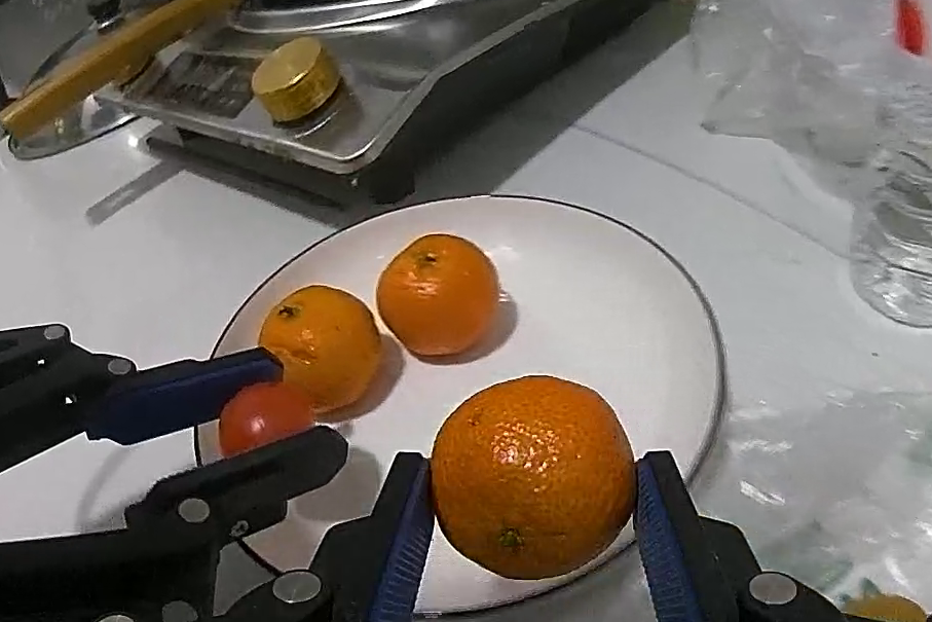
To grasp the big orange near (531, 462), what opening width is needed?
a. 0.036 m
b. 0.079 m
a
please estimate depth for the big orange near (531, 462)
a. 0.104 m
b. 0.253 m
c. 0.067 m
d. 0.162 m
a
